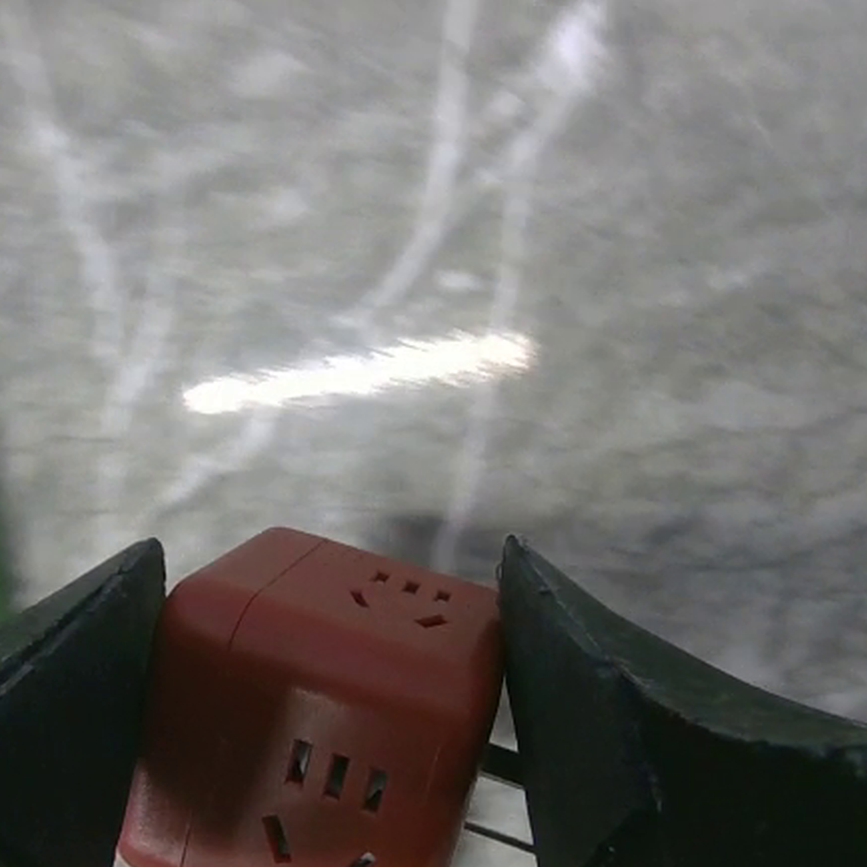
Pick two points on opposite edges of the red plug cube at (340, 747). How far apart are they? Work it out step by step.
Actual size ≈ 5.5 cm
Edges: (149, 691), (471, 786)
Size in the image = √((471 - 149)² + (786 - 691)²) = 336 px
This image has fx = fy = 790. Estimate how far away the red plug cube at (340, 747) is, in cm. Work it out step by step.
Distance from the camera = focal length × actual size / size in the image = 790 × 5.5 / 336 = 12.9 cm
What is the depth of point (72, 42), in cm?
22.5
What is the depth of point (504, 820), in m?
0.194
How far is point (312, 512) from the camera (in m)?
0.208
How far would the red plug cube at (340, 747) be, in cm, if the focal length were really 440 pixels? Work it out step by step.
Distance from the camera = focal length × actual size / size in the image = 440 × 5.5 / 336 = 7.2 cm
